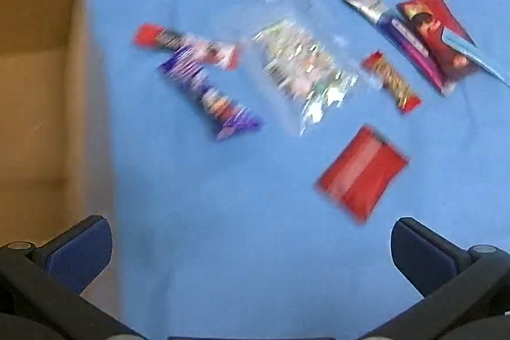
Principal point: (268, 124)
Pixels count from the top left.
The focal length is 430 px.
position of the small orange bar wrt camera, x right, y down, z forward, units millimetres?

[137, -33, 414]

What is the camera-relative position of the red packet, in millimetres, with the axes x right, y down, z forward?

[92, 53, 364]

How is the dark red pack positioned relative to the camera? Give its x, y, z in millimetres, where the axes are x right, y down, z forward.

[204, -82, 441]

Please provide the camera-relative position of the purple wrapper as an (x, y, z) triple in millimetres, using the convention x right, y down, z forward.

[-40, -19, 363]

